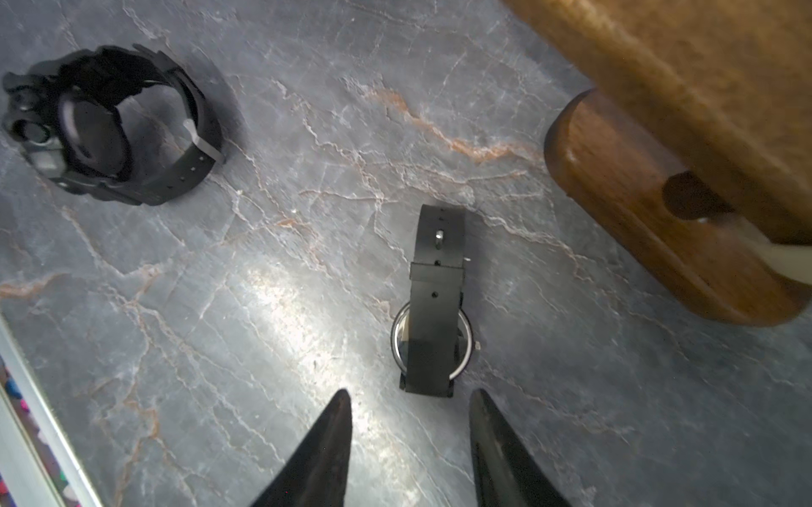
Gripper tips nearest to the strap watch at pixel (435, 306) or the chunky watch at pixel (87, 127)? The strap watch
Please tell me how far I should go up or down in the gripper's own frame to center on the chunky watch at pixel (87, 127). Up by 2.9 inches
